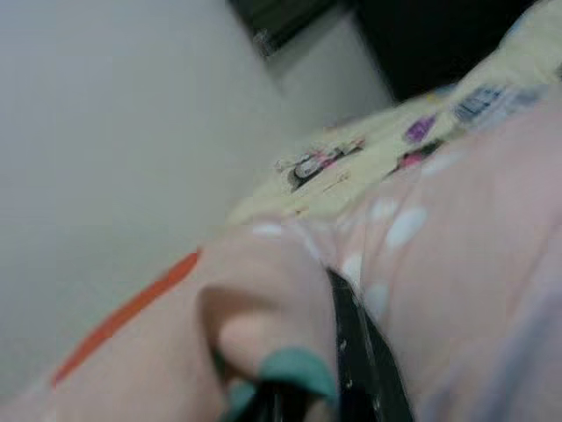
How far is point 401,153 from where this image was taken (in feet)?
2.302

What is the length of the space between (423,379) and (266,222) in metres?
0.067

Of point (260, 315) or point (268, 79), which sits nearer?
point (260, 315)

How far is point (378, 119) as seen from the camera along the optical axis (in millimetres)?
944

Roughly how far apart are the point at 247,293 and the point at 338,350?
0.022 meters

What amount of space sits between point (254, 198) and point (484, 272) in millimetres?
895

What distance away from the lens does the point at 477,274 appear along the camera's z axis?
7.8 centimetres

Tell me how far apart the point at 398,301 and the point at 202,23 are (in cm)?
99.8

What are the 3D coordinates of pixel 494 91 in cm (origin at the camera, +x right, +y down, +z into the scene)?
(34.5, -19.3, 57.1)

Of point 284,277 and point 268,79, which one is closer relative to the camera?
point 284,277

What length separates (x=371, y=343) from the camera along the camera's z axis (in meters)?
0.073

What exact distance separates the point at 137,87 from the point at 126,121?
87mm

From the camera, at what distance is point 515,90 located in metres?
0.570

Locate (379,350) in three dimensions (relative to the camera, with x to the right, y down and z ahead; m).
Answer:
(0.020, 0.028, 0.072)

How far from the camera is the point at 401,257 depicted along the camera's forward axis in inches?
3.90

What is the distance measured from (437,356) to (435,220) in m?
0.038

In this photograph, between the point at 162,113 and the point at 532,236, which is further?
the point at 162,113

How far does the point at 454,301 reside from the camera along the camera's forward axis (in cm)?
7.8

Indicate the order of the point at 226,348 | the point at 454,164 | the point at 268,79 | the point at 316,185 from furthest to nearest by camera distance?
the point at 268,79 > the point at 316,185 > the point at 454,164 > the point at 226,348

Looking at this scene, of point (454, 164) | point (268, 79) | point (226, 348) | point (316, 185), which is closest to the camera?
point (226, 348)

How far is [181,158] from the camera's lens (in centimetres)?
86.1

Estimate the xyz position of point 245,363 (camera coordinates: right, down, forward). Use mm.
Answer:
(-7, 28, 64)

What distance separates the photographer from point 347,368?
0.069 metres
